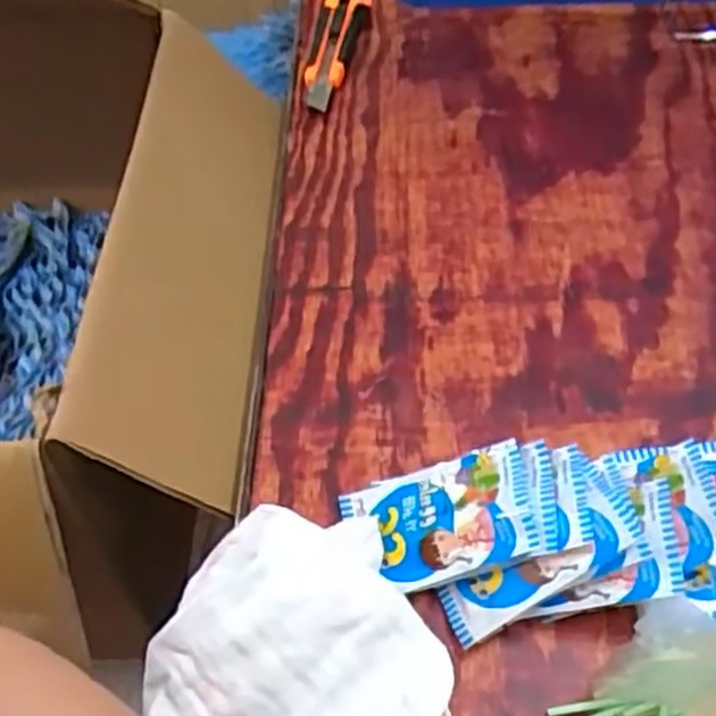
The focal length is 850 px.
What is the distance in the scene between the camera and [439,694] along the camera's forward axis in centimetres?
38.2

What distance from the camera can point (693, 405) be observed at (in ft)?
1.646

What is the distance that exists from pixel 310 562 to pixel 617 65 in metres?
0.520

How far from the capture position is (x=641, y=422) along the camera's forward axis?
1.624ft

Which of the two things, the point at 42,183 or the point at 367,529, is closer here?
the point at 367,529

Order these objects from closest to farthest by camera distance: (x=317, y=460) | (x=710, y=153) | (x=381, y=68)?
(x=317, y=460) → (x=710, y=153) → (x=381, y=68)

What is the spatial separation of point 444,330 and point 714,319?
0.173m

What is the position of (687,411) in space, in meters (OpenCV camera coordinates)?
(0.197, 0.033, 0.498)

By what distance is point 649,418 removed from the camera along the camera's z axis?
0.497 meters

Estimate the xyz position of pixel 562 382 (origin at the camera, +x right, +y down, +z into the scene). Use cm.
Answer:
(12.6, 1.6, 52.0)

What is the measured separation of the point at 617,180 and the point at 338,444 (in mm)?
308

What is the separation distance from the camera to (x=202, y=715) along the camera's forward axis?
386 mm

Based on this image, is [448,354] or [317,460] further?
[448,354]

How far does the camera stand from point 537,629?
41.6 centimetres

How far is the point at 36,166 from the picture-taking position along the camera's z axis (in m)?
0.808

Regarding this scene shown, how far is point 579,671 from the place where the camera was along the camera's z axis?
397mm

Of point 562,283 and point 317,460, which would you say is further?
point 562,283

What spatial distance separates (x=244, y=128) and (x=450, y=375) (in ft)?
0.965

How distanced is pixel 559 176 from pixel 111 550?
0.413m

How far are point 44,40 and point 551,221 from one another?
0.420 metres

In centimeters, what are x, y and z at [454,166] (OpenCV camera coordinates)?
(7.4, -14.1, 66.4)

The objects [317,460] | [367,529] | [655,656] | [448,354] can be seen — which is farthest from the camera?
[448,354]

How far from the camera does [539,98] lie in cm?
71.9
